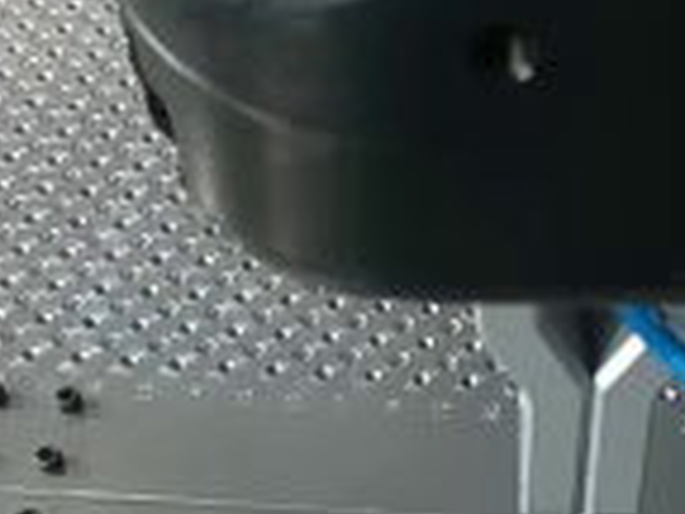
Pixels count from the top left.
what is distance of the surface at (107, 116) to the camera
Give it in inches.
Around 28.2in.

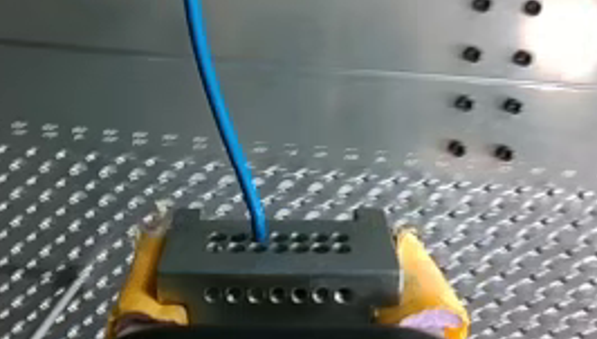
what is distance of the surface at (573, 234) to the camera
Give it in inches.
Around 18.0in.

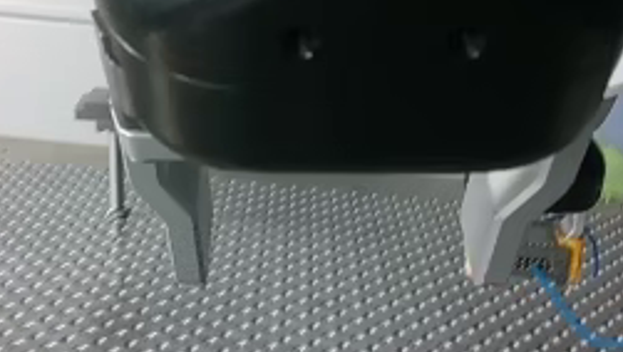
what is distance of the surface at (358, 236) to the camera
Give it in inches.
Around 25.9in.

